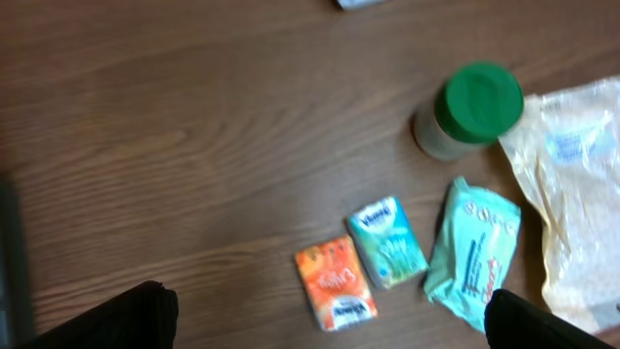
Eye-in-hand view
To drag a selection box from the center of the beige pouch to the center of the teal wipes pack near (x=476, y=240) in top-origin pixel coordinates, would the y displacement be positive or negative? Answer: positive
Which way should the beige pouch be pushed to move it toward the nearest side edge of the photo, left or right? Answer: right
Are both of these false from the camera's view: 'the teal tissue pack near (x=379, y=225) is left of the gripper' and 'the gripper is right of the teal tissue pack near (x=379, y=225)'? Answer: yes
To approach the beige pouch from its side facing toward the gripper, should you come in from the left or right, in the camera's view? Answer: left
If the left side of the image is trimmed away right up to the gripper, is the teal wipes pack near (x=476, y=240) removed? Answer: no
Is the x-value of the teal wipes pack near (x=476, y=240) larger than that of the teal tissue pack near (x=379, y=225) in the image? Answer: yes
